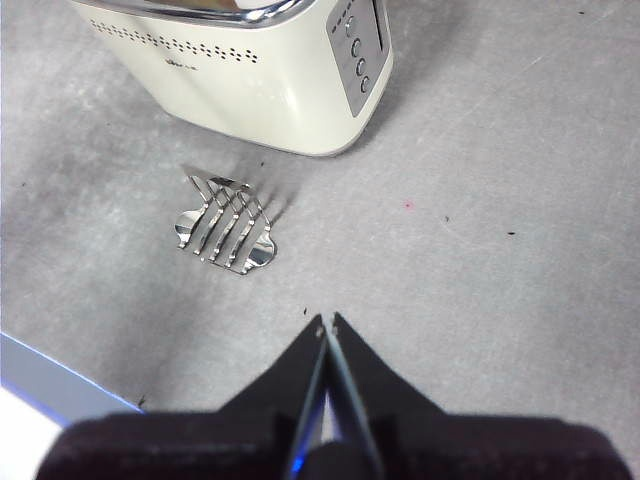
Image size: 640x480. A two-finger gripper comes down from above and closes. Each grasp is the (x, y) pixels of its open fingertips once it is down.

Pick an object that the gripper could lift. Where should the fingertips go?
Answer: [[212, 202], [230, 175]]

